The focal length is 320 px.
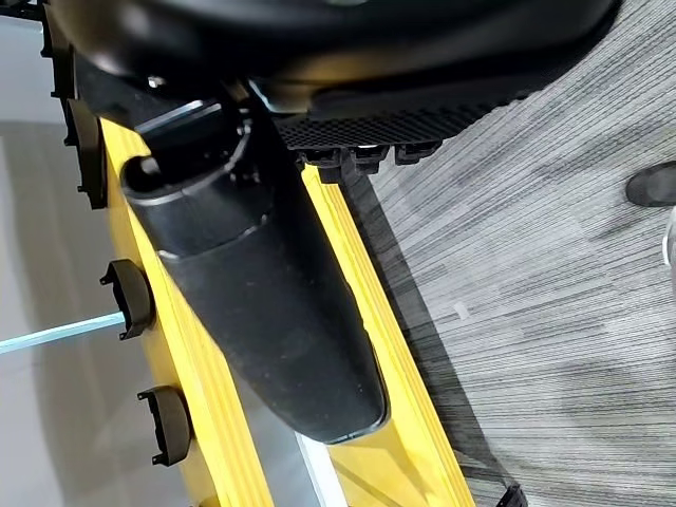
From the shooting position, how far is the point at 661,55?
0.443 m

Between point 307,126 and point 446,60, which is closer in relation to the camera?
point 446,60

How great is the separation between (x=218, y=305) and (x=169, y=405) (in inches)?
22.89

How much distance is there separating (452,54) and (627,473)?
0.850 metres

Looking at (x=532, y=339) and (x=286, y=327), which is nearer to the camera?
(x=286, y=327)

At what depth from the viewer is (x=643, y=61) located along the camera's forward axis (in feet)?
1.508

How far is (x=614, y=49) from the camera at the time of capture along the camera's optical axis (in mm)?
481

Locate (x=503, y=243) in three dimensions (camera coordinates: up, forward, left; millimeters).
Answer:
(33, 659, -347)

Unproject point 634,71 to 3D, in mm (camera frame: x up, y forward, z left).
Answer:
(281, 470, -448)

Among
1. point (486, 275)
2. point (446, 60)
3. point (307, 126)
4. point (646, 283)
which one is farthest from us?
point (486, 275)

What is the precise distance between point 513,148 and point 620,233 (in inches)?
9.17

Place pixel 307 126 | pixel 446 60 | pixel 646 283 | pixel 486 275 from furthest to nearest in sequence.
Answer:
pixel 486 275 > pixel 646 283 > pixel 307 126 > pixel 446 60

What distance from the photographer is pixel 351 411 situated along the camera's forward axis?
8.9cm

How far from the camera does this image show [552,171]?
57.4 centimetres

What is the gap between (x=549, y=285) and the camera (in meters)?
0.612

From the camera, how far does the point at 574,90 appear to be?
530mm

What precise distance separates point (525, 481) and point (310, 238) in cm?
92.5

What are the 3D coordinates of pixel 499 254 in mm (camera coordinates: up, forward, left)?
(11, 670, -344)

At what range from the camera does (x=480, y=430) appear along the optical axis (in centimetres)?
77.1

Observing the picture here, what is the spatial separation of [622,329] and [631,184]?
24.3 centimetres

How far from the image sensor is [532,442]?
684 millimetres

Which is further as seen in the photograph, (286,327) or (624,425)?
(624,425)

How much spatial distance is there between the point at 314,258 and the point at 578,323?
0.704 meters
